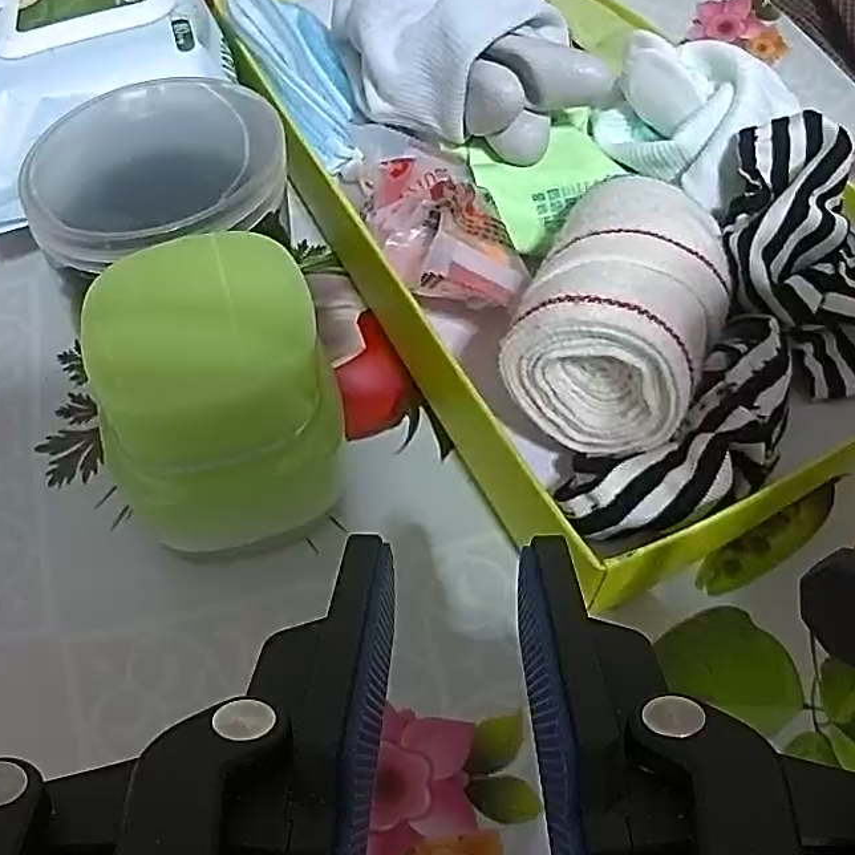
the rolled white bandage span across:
4.3 centimeters
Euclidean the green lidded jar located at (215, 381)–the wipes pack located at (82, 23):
16.0 centimeters
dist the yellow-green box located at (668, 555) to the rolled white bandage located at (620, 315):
5.3 centimeters
